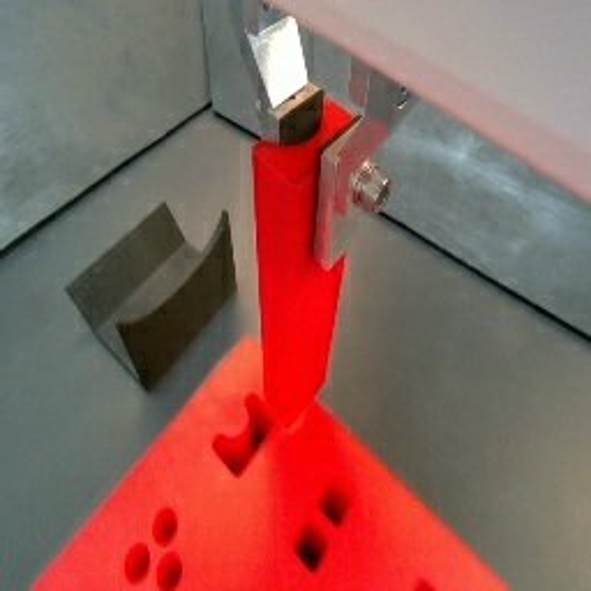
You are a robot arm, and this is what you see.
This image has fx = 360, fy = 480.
### Quick one: depth of the tall red pole located at 289,280?
0.148 metres

### Is pixel 45,375 nearer than 0.2 metres to the camera or not? True or false?
false

### Pixel 363,395 closer than 0.58 metres to the lens? True or false?
true

### From where the camera is, is pixel 483,183 the more distant one compared to pixel 322,479? True or false?
true

